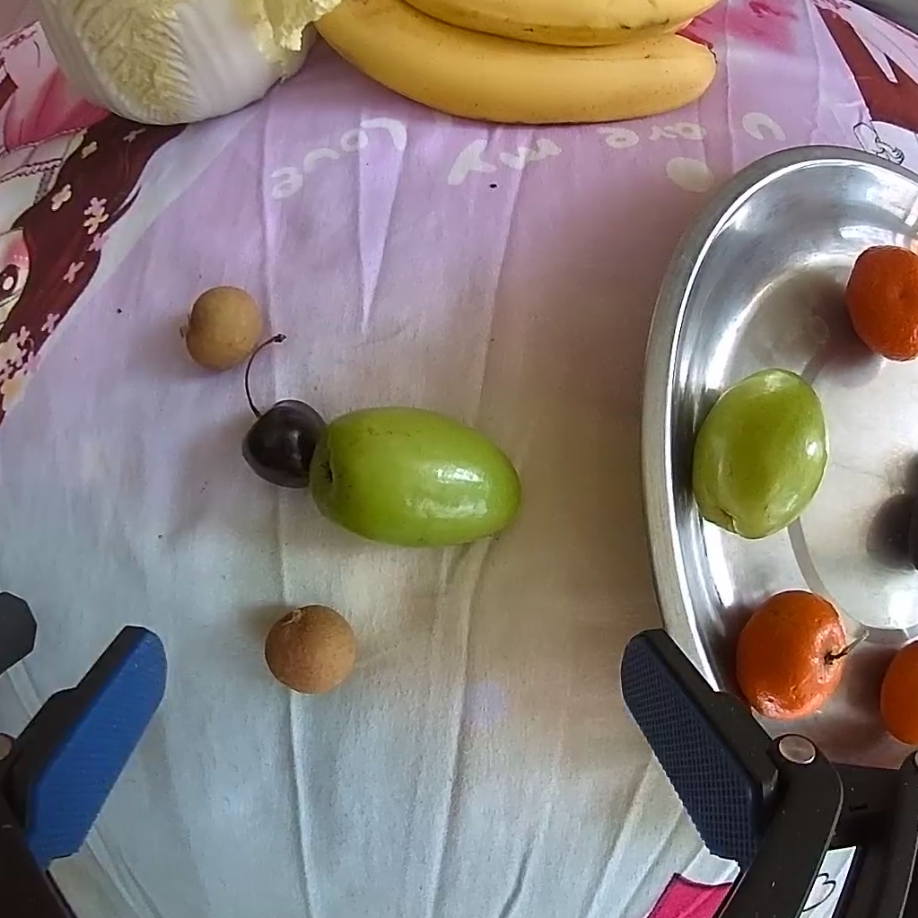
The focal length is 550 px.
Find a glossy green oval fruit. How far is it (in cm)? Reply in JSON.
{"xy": [396, 474], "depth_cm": 13.2}
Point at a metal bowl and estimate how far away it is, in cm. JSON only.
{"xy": [755, 284], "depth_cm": 14.8}
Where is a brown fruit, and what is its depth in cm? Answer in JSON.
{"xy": [311, 649], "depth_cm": 14.1}
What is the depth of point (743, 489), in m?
0.120
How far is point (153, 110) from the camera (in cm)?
18.1
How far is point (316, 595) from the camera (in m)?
0.163
